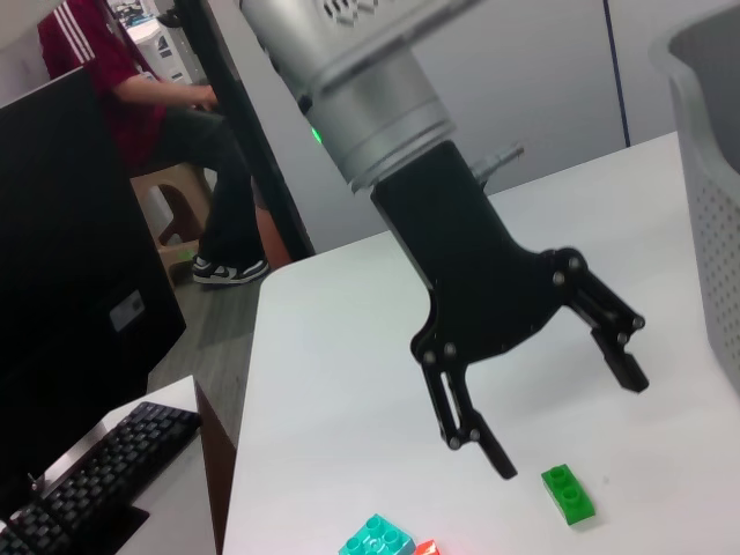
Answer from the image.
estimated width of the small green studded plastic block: 1.6 cm.
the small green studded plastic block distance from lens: 36.8 cm.
